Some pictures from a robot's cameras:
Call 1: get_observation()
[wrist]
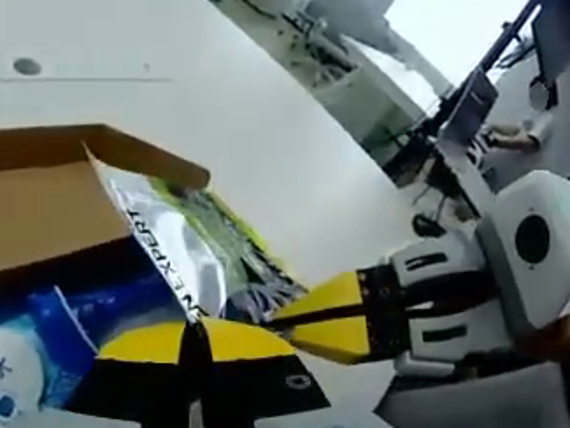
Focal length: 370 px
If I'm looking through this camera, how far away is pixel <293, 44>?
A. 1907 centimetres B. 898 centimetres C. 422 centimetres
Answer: C
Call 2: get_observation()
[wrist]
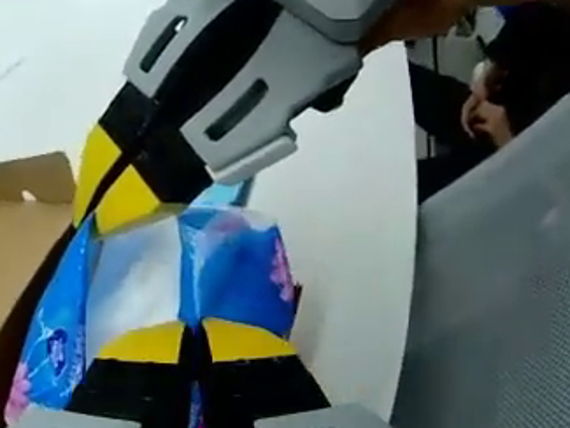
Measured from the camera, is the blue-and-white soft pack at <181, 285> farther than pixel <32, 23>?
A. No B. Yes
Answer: A
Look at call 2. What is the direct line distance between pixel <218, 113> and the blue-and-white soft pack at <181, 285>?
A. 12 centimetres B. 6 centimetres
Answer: B
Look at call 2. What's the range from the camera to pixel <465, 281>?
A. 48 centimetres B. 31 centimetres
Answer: B
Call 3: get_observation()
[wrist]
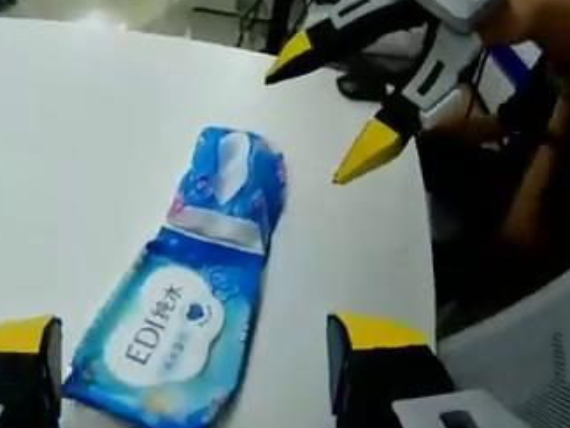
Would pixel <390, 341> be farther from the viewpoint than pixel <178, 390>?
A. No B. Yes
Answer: A
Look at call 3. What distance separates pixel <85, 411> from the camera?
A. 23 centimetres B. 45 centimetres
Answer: A
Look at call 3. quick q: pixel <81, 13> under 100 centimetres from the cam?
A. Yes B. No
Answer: B
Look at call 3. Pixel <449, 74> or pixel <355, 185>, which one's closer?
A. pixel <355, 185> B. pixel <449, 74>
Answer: B
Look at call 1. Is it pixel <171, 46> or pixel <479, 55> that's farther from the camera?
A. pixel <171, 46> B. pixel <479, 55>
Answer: B
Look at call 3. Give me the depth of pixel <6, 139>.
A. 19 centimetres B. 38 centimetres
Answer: B
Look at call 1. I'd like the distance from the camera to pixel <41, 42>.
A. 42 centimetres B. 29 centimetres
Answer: A
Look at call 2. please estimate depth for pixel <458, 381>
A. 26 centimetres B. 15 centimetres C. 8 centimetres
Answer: A
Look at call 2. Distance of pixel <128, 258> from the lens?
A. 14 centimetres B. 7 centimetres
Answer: A
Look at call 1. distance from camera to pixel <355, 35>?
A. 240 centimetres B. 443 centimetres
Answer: B
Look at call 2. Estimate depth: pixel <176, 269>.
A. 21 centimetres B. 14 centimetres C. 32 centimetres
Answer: B
